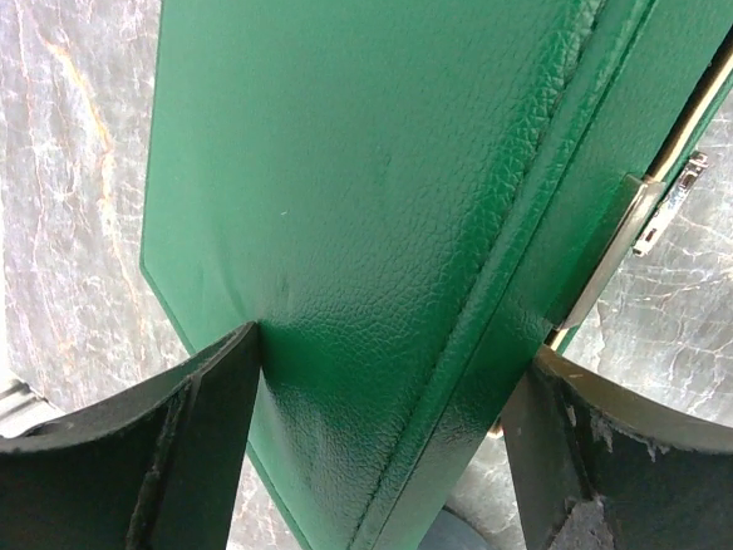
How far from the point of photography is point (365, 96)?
0.101 metres

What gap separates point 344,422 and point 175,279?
10.8 cm

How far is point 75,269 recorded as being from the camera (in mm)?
402

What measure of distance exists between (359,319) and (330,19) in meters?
0.066

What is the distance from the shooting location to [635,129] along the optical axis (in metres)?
0.081

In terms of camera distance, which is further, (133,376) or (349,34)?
(133,376)

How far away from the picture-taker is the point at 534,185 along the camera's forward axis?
0.078 meters

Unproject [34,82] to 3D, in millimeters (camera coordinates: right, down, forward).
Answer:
(-233, -135, 349)

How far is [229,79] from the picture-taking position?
0.143 m

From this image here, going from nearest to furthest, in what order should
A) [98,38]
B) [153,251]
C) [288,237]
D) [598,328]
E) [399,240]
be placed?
[399,240]
[288,237]
[153,251]
[598,328]
[98,38]

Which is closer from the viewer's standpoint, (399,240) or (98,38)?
(399,240)

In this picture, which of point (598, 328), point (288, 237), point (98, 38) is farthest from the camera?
point (98, 38)

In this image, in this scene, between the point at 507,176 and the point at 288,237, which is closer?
the point at 507,176

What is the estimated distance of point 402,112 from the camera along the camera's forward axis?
0.308 feet

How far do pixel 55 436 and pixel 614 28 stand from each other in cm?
9.6

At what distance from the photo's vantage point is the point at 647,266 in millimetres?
212

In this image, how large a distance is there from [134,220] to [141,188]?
0.086 ft

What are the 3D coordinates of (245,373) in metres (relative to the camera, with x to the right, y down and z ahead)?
(-0.031, 0.025, 0.127)

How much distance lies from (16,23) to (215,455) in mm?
373

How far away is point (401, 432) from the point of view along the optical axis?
0.105 m

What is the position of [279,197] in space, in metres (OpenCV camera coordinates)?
(-0.023, -0.020, 0.129)

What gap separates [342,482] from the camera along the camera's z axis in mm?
126

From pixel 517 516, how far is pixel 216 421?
249mm
